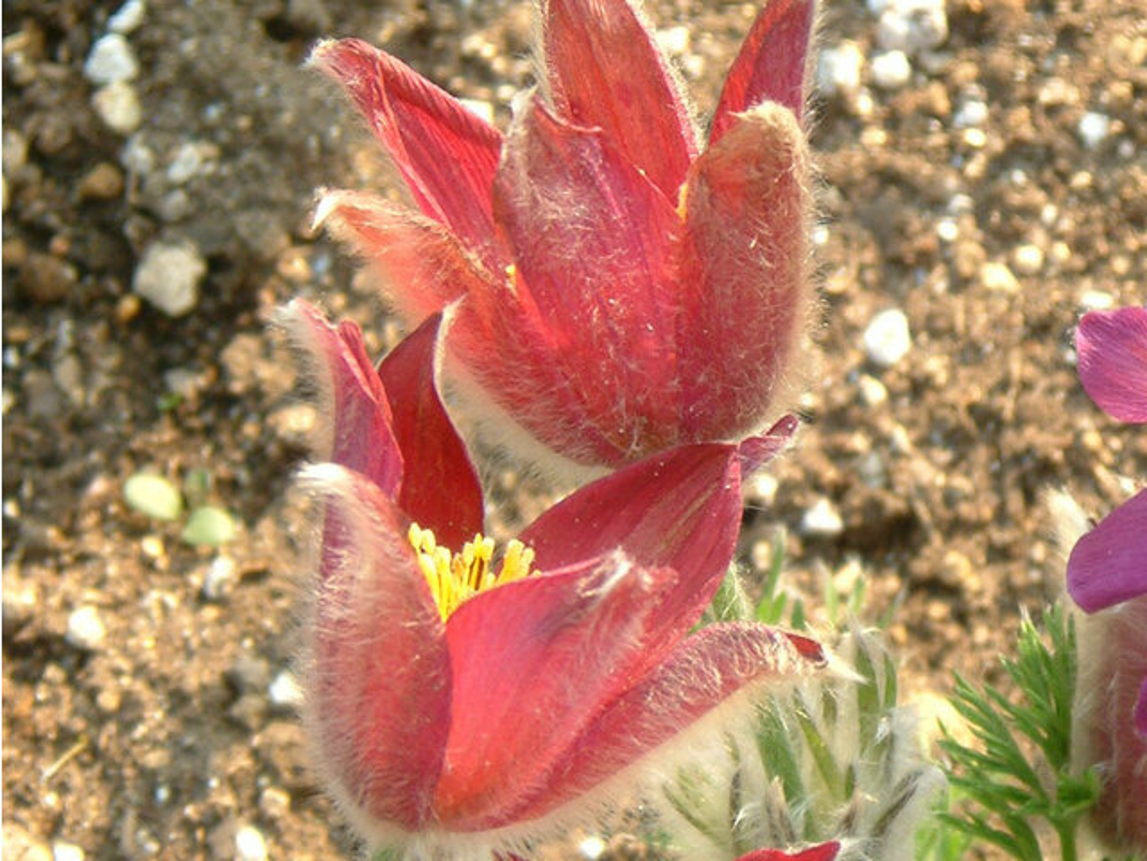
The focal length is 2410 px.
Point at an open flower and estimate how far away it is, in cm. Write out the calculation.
Location: (509, 630)
Endpoints: (284, 318), (687, 754)
Size in pixels = sqrt((687 - 284)**2 + (754 - 318)**2) = 594 px
True size ~ 6.1 cm
Distance from the camera = focal length * true size / size in pixels = 2410 * 6.1 / 594 = 24.7 cm
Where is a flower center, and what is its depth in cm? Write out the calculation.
Location: (465, 567)
Endpoints: (418, 565), (529, 567)
Size in pixels = sqrt((529 - 418)**2 + (567 - 565)**2) = 111 px
True size ~ 1.2 cm
Distance from the camera = focal length * true size / size in pixels = 2410 * 1.2 / 111 = 26.1 cm
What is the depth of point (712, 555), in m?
0.26
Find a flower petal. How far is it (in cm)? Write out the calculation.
Location: (375, 659)
Endpoints: (353, 472), (393, 820)
Size in pixels = sqrt((393 - 353)**2 + (820 - 472)**2) = 350 px
True size ~ 3.5 cm
Distance from the camera = focal length * true size / size in pixels = 2410 * 3.5 / 350 = 24.1 cm
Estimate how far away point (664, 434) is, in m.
0.28
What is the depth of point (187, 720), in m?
0.40
